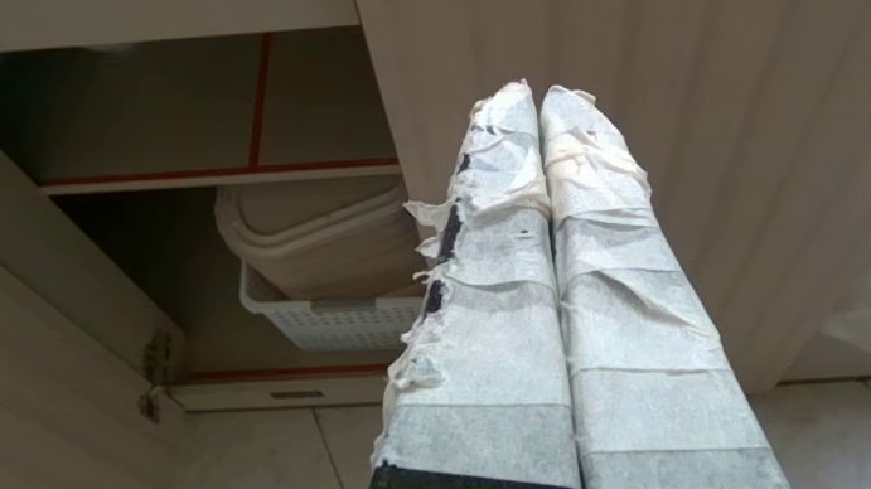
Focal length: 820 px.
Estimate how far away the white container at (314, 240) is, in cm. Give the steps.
True size ~ 20.9 cm
Opposite edges: (228, 246), (418, 233)
Size in pixels = sqrt((418 - 228)**2 + (246 - 233)**2) = 190 px
Depth = focal length * true size / size in pixels = 820 * 20.9 / 190 = 90.2 cm
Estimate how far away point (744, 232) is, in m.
0.713
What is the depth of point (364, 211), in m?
0.896
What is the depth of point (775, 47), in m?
0.497
